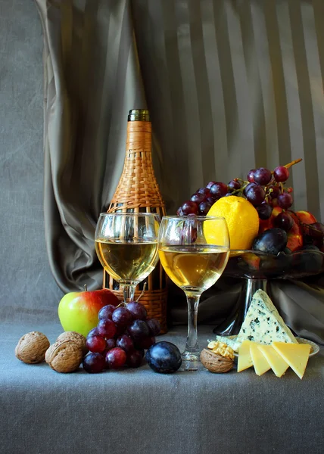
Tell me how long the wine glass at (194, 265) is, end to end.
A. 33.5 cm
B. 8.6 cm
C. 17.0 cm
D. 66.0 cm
C.
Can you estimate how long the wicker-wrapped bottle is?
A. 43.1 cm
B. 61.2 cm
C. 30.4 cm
C.
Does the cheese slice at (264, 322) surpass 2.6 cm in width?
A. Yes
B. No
A.
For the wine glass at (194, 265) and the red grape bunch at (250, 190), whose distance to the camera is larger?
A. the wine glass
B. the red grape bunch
B.
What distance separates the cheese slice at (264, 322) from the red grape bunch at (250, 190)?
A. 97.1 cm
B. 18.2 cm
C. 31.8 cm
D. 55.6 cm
B.
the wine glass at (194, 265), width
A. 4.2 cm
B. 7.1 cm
B.
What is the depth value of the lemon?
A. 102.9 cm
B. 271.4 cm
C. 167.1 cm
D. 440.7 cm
A.
